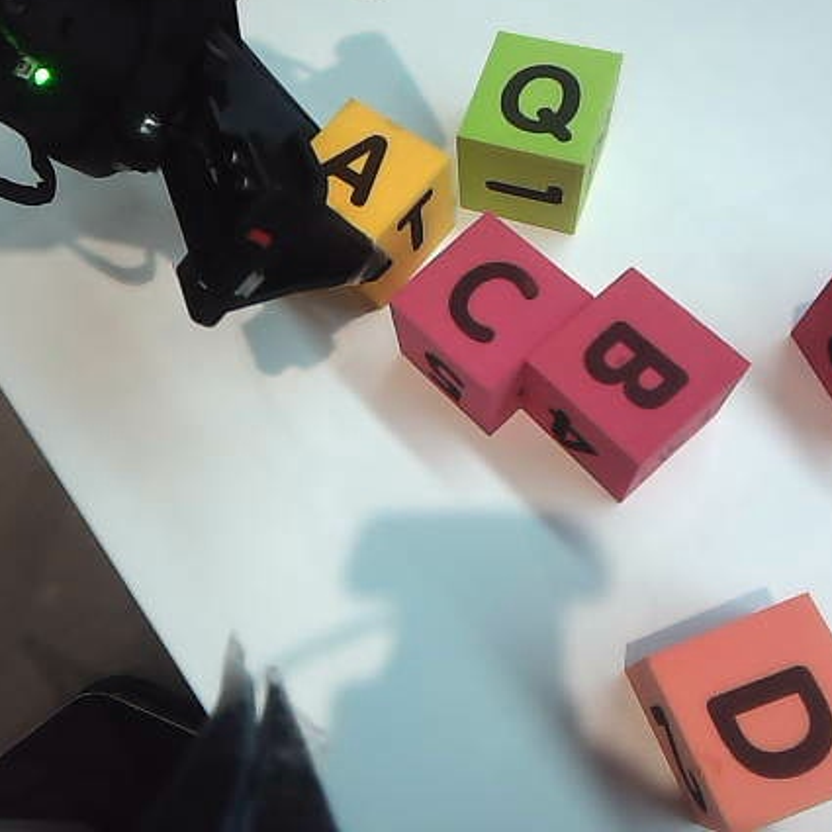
Input: Figure out whether the yellow-orange block at pixel x=388, y=175 lies left or right of the hand.
Output: right
Input: For this frame, decide whether the end effector is aligned with the lime green block at pixel x=539, y=112 to within 0.035 meters.
Output: no
Input: For the fingers to point straight at the orange block at pixel x=766, y=725, how much horizontal and vertical travel is needed? [m] Count right and down as positive.
Output: (0.126, 0.136)
Input: The yellow-orange block at pixel x=388, y=175 — depth? [m]
Output: 0.338
